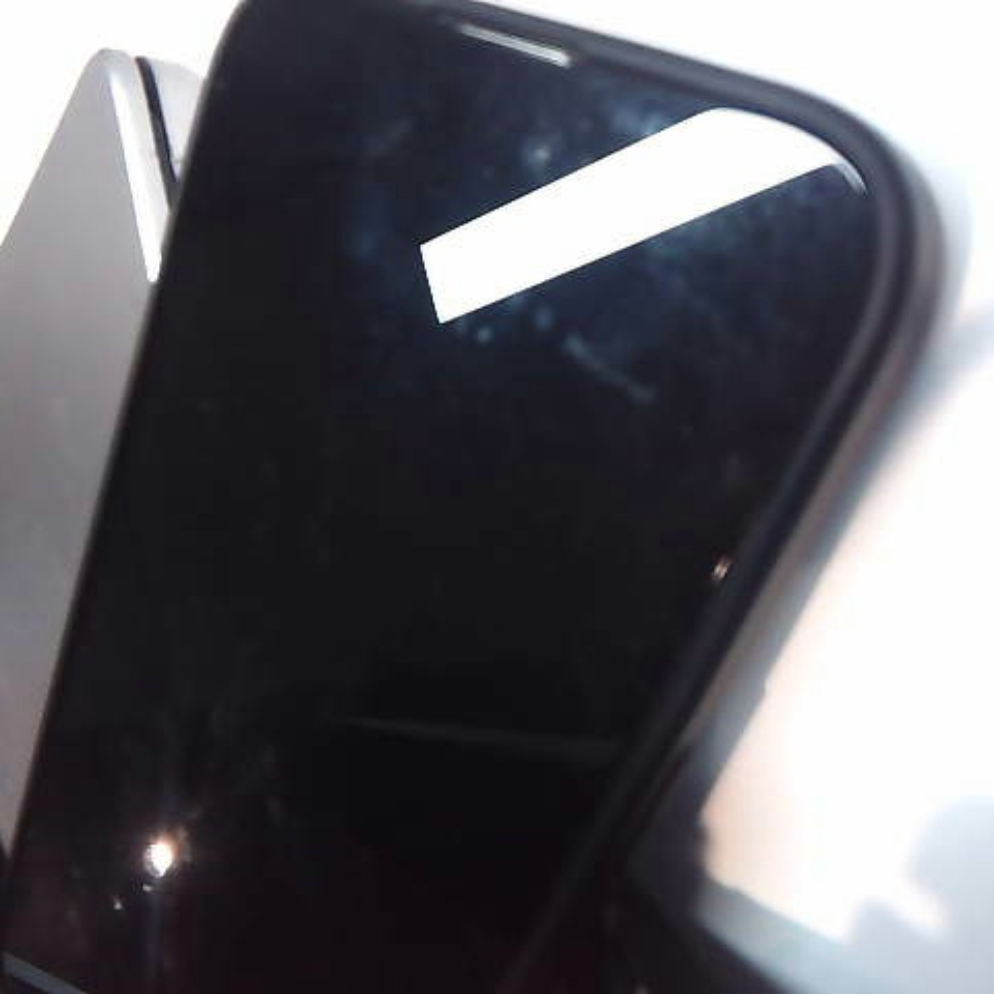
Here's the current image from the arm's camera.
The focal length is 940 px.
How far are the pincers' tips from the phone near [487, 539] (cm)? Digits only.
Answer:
3.9
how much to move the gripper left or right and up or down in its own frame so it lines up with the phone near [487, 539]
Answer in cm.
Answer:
1.9 right, 3.3 up
